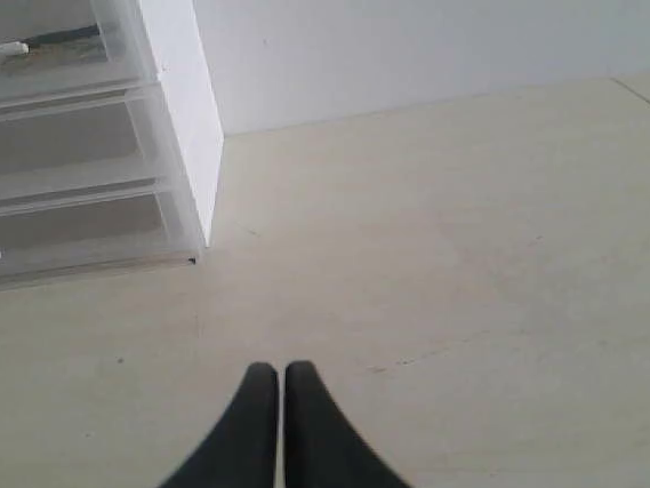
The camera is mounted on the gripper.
1. Does the end effector need a leftward or rightward shift to align with the white tab handle at (10,48)? Reply in plain English.
Pretty sure it's left.
2. how far is the white tab handle at (10,48) in front of gripper along the direction its pointing
Reply in plain English.
12.2 in.
